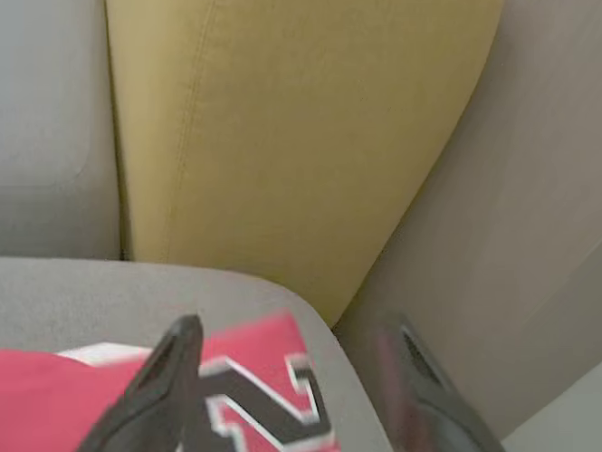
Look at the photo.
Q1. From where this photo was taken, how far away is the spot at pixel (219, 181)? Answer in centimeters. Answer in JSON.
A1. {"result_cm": 42.7}

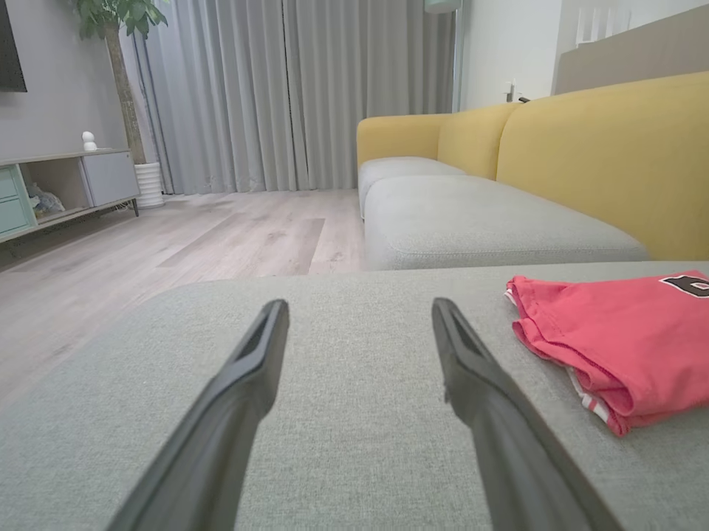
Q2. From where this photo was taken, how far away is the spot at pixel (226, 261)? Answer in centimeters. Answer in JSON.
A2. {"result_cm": 171.2}

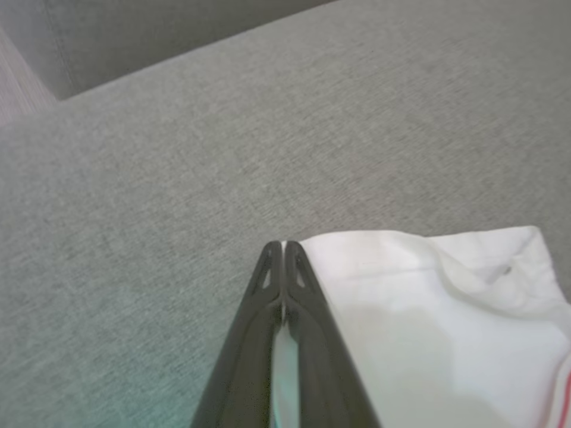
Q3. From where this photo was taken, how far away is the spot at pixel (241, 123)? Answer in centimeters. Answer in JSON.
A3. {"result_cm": 12.3}

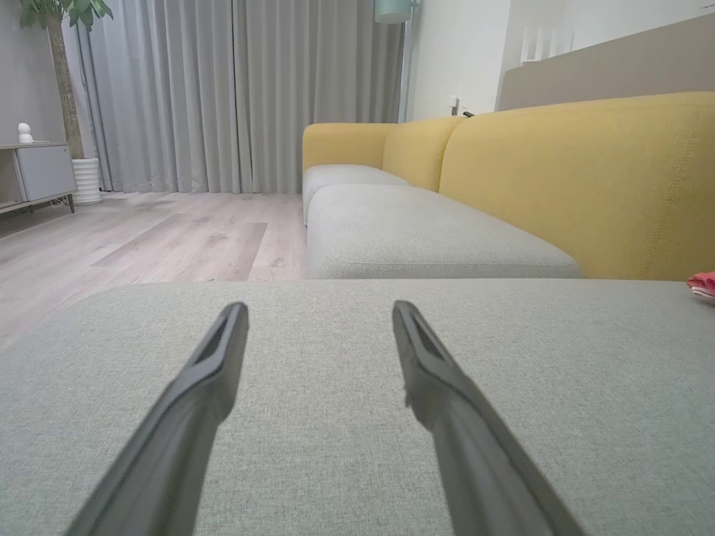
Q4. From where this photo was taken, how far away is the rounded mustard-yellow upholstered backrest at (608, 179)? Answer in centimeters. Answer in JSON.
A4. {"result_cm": 81.7}

